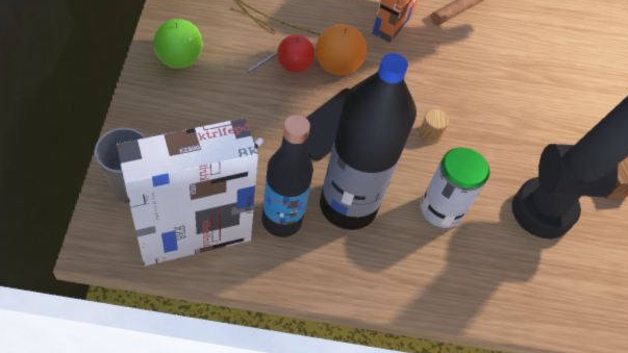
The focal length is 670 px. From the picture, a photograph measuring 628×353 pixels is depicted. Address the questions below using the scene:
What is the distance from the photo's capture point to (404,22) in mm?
1214

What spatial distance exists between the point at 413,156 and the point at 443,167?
154 millimetres

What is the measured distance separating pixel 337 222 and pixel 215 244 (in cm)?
18.2

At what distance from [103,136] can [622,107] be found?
64.8cm

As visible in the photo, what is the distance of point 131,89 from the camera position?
3.548 ft

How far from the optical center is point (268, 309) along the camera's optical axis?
3.022 ft

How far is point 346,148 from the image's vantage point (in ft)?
2.759

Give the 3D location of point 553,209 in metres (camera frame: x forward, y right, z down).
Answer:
(0.985, 0.339, 0.048)

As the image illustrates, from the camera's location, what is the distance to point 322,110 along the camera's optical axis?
3.580 feet

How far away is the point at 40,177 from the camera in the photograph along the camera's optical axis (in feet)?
4.013

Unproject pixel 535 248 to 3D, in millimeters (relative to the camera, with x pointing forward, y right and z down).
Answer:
(1010, 323, 106)

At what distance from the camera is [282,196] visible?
0.873m

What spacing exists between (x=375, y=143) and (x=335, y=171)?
0.105 m

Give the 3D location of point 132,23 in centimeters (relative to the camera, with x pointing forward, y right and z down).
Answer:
(172.7, -47.3, -40.0)

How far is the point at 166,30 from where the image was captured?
3.485ft

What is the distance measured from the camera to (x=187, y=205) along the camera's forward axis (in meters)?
0.819
